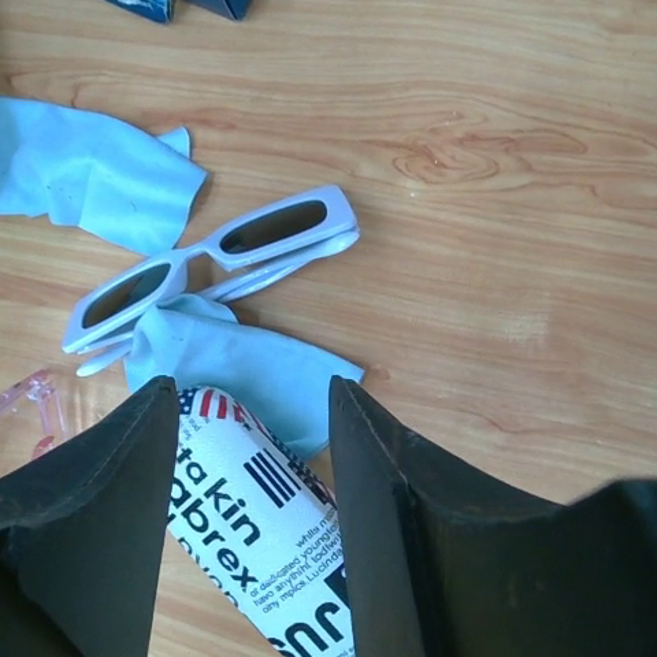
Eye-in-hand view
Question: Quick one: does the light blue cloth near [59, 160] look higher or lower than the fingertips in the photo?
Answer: The light blue cloth near [59, 160] is higher in the photo.

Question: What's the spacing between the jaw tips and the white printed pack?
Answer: 10.8 centimetres away.

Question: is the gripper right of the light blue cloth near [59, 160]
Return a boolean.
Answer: True

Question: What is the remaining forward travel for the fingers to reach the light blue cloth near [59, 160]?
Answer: 16.5 centimetres from the fingertips.

